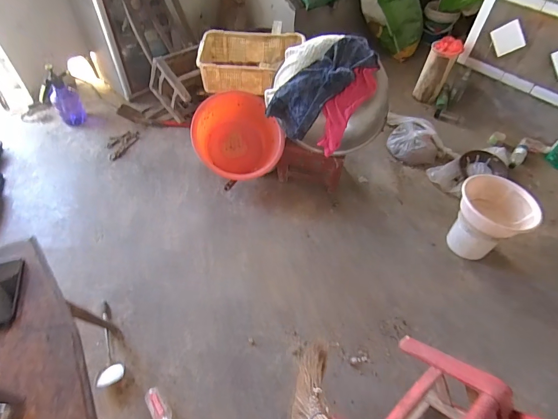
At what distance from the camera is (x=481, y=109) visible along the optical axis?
2317 millimetres

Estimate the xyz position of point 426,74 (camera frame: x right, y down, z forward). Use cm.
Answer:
(90.3, -82.3, 217.7)

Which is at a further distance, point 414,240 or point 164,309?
point 414,240

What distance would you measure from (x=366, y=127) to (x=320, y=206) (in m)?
0.434

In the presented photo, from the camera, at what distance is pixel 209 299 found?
1.429 meters

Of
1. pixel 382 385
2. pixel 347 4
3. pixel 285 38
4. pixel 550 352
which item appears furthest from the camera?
pixel 347 4

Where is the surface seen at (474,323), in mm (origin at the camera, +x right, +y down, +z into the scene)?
(769, 452, 1374)

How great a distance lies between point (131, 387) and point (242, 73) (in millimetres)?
1455

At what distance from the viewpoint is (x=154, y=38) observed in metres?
1.941

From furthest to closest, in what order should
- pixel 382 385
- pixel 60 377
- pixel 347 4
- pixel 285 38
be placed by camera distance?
pixel 347 4, pixel 285 38, pixel 382 385, pixel 60 377

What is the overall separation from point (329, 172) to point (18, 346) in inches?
53.57

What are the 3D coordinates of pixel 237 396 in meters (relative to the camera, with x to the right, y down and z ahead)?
(-0.149, 0.673, 1.201)

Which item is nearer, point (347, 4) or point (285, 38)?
point (285, 38)

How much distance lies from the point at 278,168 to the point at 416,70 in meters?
1.521

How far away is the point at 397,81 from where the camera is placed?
8.374ft

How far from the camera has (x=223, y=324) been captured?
1361 mm

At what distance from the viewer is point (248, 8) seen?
2.429m

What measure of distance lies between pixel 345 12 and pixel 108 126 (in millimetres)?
1774

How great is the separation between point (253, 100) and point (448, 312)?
1282mm

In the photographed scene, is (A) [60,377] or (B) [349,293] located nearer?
(A) [60,377]

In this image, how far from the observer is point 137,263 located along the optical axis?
1.523 m

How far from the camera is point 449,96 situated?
90.56 inches

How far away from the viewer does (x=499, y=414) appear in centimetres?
90.2
